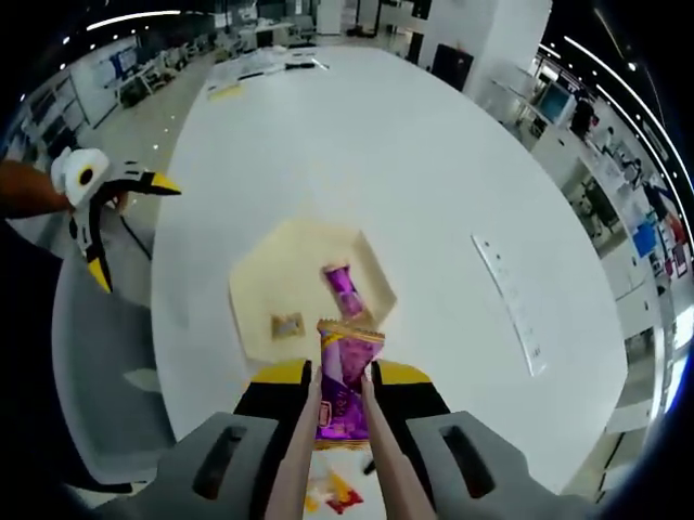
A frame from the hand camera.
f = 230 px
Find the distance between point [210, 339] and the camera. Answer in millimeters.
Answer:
273 mm
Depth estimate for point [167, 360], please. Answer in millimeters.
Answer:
248 mm
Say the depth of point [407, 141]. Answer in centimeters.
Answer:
50.3 cm
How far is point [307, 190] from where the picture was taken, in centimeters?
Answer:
40.1 cm
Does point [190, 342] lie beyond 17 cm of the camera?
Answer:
Yes
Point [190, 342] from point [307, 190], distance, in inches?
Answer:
12.7 in
